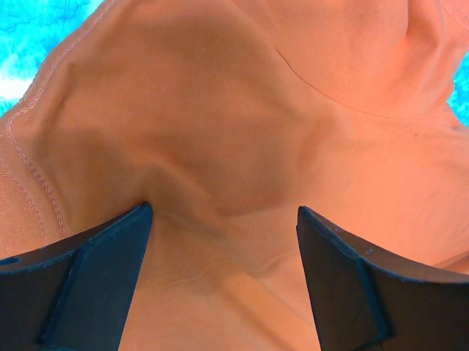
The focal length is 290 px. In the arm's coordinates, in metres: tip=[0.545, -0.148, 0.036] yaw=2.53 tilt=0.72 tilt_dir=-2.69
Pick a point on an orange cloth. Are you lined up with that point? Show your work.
Orange cloth: at (230, 113)
Spot straight below the gripper: (211, 201)
Gap right in the picture ≈ 0.010 m
Gap up in the picture ≈ 0.049 m
Picture right, in the arm's axes = (cos(yaw), sin(yaw)) = (cos(2.53), sin(2.53)) = (-0.819, 0.574)
Picture up, in the arm's axes = (-sin(yaw), cos(yaw)) = (-0.574, -0.819)
Move = gap right × picture right + gap up × picture up = 0.010 × (-0.819, 0.574) + 0.049 × (-0.574, -0.819) = (-0.036, -0.034) m
New position = tip + move = (0.545, -0.148) + (-0.036, -0.034) = (0.509, -0.182) m
Length of the move = √((-0.036)² + (-0.034)²) = 0.050 m
Lined up (within 0.02 m)? 0.050 ≥ 0.02, so no
